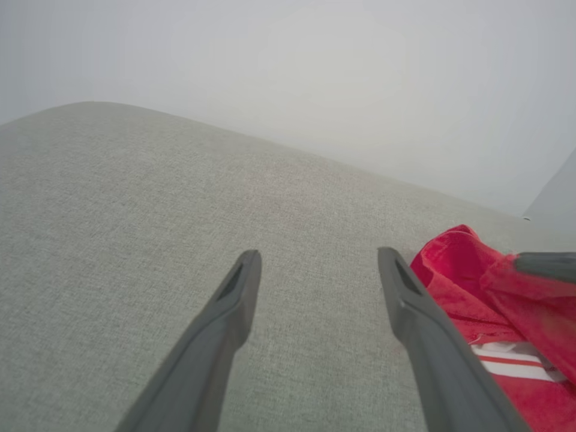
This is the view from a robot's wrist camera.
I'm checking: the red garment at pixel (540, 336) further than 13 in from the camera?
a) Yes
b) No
b) No
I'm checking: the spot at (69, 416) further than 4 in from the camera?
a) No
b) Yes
b) Yes
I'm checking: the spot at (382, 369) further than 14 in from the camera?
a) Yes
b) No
b) No
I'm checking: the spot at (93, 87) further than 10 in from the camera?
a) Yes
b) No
a) Yes
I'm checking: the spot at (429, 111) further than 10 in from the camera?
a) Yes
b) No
a) Yes
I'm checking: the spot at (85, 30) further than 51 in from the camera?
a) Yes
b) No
b) No
